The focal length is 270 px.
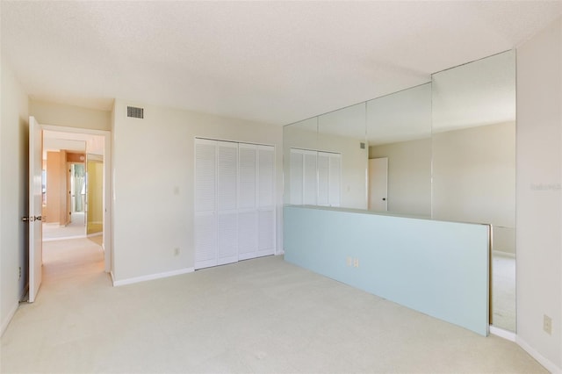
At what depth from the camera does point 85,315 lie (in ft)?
9.40

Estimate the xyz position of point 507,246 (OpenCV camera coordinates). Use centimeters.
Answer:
(205, 54, 245)

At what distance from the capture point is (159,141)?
4.10 meters

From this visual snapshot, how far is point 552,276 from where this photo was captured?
2010 millimetres

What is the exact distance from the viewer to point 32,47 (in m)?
2.34

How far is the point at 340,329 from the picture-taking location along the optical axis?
8.41ft

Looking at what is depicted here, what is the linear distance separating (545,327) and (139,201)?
4.58 m

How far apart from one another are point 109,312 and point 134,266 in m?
0.99

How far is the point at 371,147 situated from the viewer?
396 centimetres

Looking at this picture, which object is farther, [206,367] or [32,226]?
[32,226]

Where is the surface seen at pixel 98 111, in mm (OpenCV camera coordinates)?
(-2837, -1183, 4211)

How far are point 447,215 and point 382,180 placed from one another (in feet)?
3.45

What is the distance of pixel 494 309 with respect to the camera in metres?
2.49

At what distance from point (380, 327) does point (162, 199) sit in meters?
3.37

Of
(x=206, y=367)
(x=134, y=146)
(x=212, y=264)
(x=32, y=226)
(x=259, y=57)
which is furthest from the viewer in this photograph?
(x=212, y=264)

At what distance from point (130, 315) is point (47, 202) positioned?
8.67 metres

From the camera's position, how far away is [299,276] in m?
4.12

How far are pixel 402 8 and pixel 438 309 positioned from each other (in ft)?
9.13

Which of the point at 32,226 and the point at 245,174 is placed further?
the point at 245,174

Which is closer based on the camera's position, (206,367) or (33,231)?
(206,367)

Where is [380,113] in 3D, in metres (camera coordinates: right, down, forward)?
(1.44, -1.06, 3.90)

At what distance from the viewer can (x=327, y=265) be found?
4.11 m

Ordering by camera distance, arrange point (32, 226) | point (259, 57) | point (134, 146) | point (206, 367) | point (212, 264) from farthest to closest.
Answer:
1. point (212, 264)
2. point (134, 146)
3. point (32, 226)
4. point (259, 57)
5. point (206, 367)
